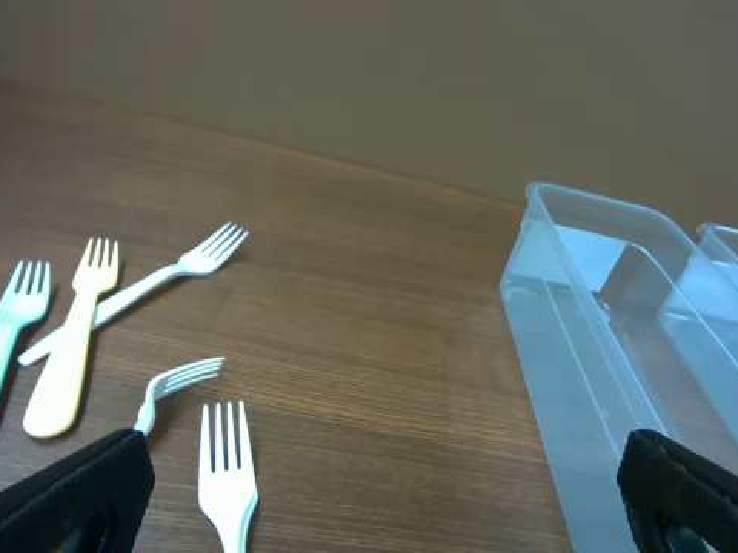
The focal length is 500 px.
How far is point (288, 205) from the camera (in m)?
0.483
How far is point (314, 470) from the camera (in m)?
0.263
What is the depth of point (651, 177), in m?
0.604
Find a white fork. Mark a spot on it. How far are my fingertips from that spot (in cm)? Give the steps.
Where the fingertips would meet: pixel (385, 454), depth: about 9.5 cm
White fork: pixel (226, 481), depth: about 24.4 cm
Forward = object depth - fingertip depth = 24.4 - 9.5 = 14.9 cm
Right of the fingertips: about -7.9 cm
Down from the fingertips: about 6.6 cm
Straight-line distance = sqrt(forward^2 + right^2 + down^2) = sqrt(14.9^2 + (-7.9)^2 + 6.6^2) = 18.1 cm
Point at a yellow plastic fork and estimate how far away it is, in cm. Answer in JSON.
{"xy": [53, 409], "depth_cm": 24.8}
